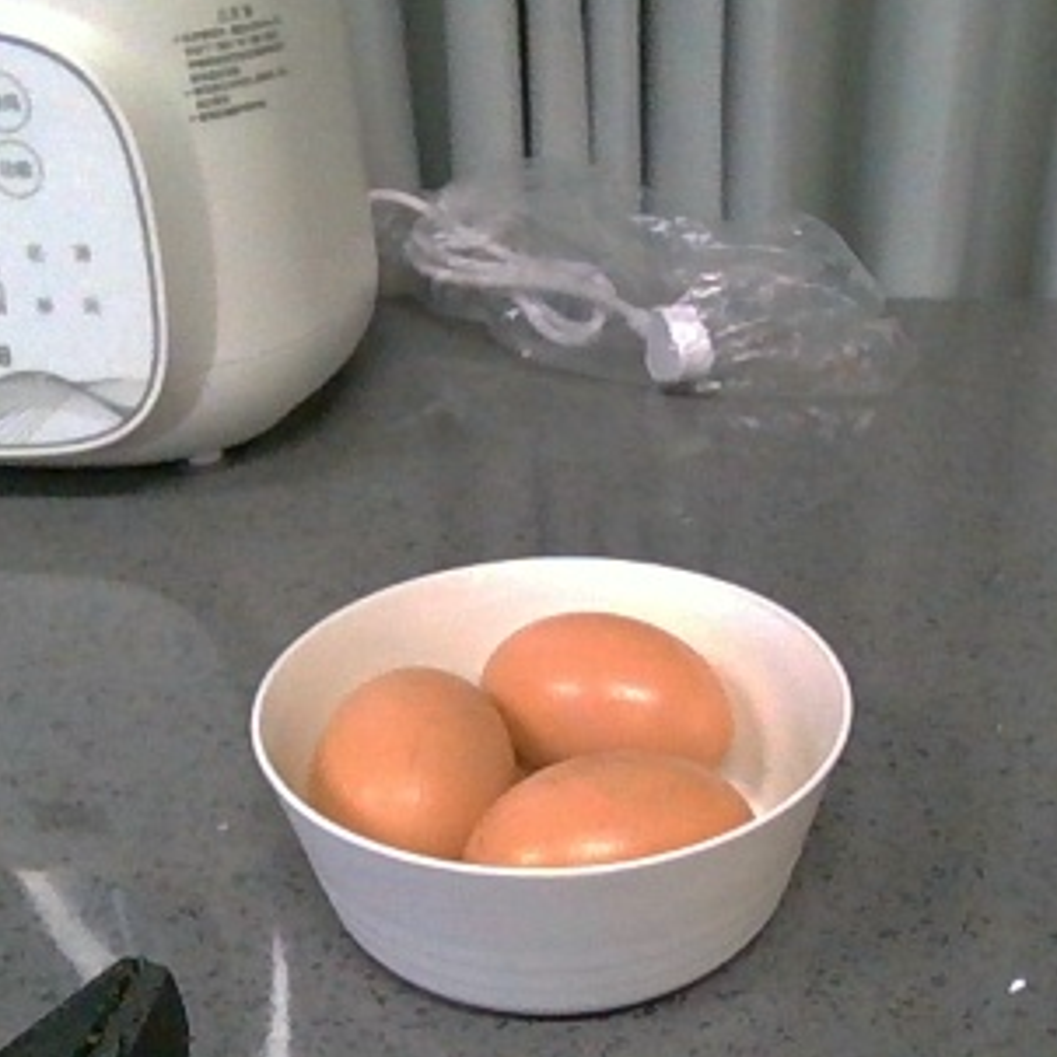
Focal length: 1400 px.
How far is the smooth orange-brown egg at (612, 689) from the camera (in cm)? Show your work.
Real span ≈ 5.2 cm
Edge pixels: (488, 689), (726, 689)
Span in pixels = 726 − 488 = 238 px
Depth = focal length × real span ÷ span in pixels = 1400 × 5.2 ÷ 238 = 30.6 cm
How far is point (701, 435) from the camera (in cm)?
53.7
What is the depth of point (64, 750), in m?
0.348
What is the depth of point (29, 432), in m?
0.458
